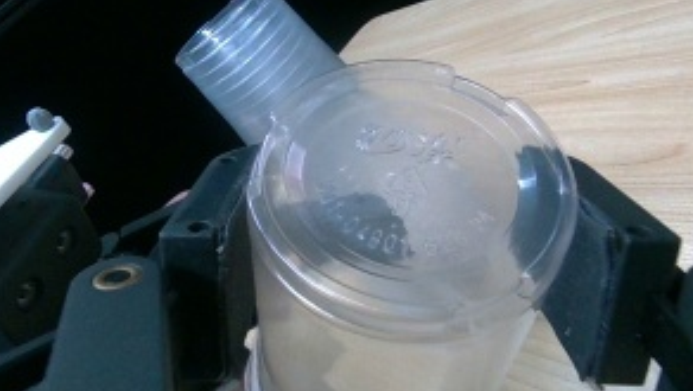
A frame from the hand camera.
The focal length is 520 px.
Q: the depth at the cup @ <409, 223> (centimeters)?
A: Roughly 8.7 centimetres.
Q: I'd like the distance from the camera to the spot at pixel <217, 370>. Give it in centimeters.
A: 8.3 centimetres from the camera.
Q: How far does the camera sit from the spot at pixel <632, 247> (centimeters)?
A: 7.5 centimetres.
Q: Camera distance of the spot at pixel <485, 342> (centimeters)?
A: Around 8.3 centimetres.
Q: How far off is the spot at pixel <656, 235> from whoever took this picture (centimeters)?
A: It's about 7.6 centimetres away.
